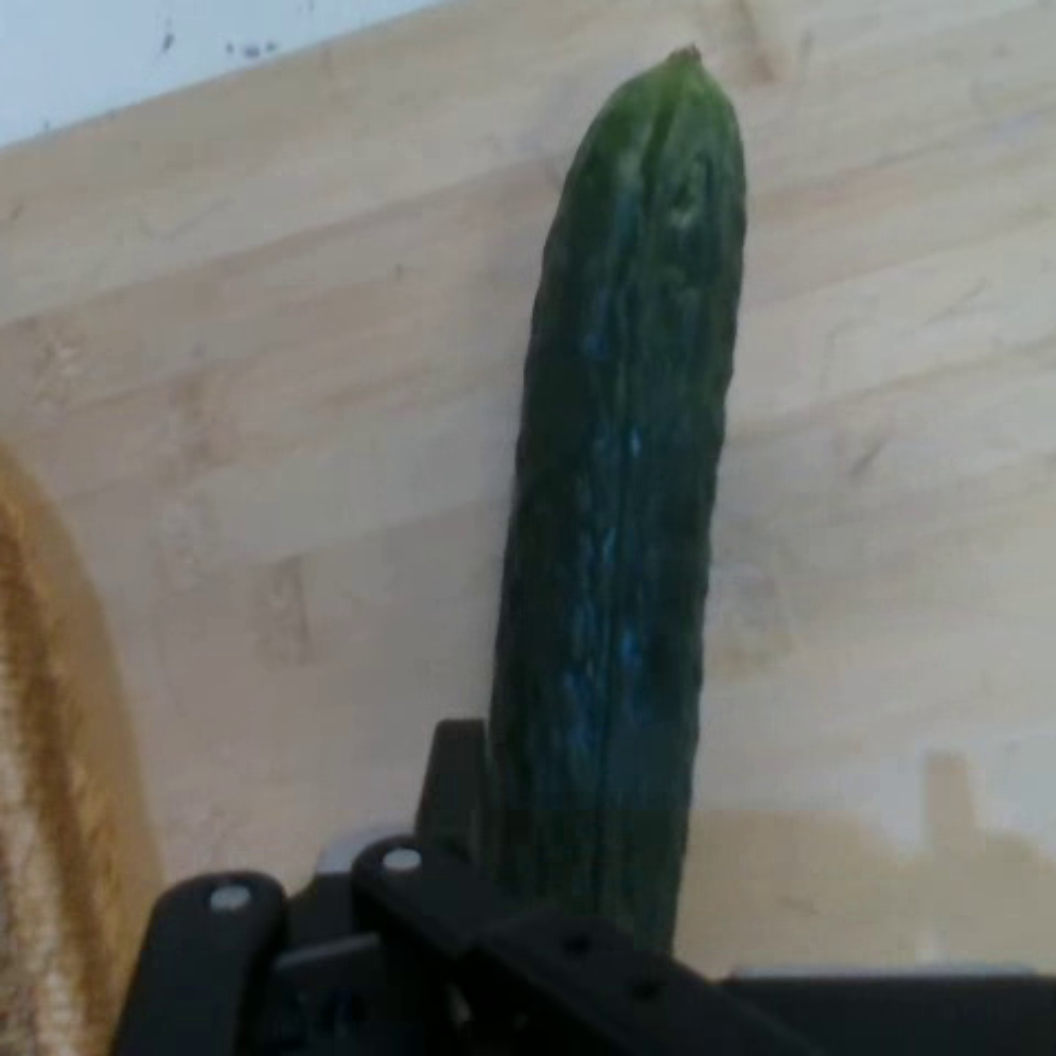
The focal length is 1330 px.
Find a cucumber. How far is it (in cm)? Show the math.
Pixel: (599, 647)
Edge pixels: (515, 484), (712, 504)
Size in pixels = sqrt((712 - 515)^2 + (504 - 484)^2) = 198 px
Physical size: about 3.7 cm
Distance from the camera = focal length * physical size / size in pixels = 1330 * 3.7 / 198 = 24.9 cm
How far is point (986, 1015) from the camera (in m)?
0.102
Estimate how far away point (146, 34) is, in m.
0.341
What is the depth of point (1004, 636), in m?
0.261
